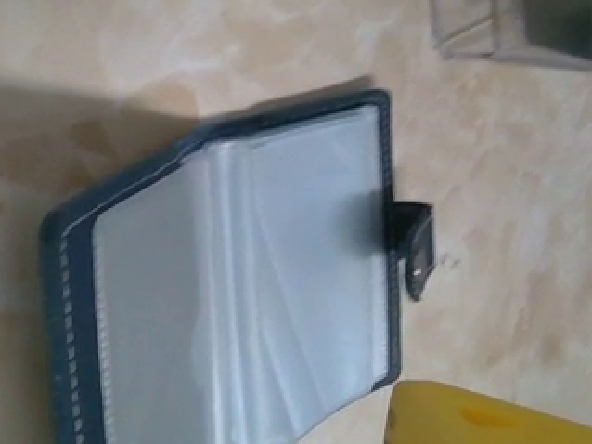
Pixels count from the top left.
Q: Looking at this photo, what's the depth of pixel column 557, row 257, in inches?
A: 15.0 in
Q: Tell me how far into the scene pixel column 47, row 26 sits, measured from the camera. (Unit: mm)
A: 154 mm
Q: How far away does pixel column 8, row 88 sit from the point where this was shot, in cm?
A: 15.0 cm
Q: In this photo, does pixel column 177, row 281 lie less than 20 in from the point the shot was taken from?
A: Yep
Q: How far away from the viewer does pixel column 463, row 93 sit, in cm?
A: 29.3 cm
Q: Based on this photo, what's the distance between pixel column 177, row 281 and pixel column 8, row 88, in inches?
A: 2.4 in
